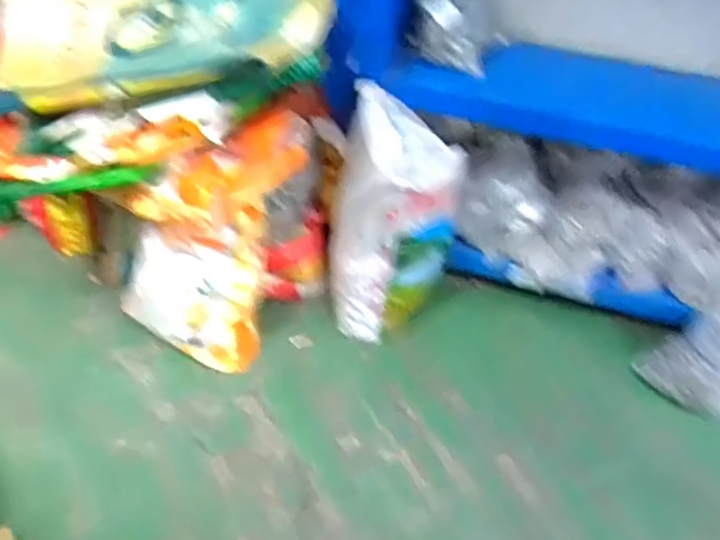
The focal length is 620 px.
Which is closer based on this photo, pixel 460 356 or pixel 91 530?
pixel 91 530

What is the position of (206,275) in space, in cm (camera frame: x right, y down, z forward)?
(-34.1, 1.3, 136.7)

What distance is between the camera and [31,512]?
1.172 m

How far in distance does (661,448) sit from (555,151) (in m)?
0.759

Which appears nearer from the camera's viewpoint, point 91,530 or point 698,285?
point 91,530

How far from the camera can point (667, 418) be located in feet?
4.519

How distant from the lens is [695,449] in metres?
1.330

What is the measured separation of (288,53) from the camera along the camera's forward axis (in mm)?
1192

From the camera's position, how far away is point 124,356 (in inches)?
57.73

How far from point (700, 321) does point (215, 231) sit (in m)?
1.093

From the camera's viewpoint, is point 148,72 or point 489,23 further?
point 489,23

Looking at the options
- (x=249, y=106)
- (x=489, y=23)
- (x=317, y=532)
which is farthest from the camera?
(x=489, y=23)

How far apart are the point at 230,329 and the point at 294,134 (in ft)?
1.538

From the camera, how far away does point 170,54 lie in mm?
1256

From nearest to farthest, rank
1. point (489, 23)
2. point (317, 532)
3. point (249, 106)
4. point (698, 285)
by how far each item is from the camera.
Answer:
point (317, 532) < point (249, 106) < point (698, 285) < point (489, 23)

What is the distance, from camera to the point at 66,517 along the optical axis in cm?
117.6

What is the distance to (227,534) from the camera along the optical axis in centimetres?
117.3

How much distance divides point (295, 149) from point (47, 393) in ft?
2.554

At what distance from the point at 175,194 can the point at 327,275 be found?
517mm

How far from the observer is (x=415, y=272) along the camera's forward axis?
1521 mm

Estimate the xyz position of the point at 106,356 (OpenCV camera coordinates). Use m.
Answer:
(-0.605, 0.206, 1.465)

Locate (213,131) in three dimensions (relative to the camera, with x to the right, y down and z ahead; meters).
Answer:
(-0.284, -0.269, 1.195)

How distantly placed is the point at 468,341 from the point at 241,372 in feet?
1.836
